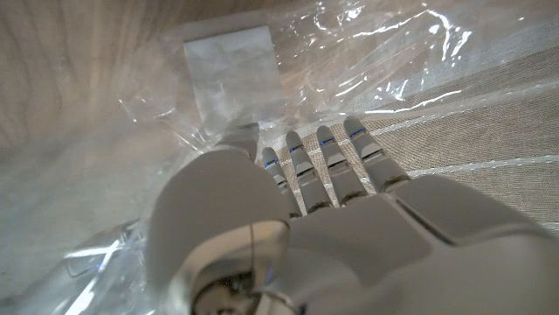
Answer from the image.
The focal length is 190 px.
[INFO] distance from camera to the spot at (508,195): 339 mm
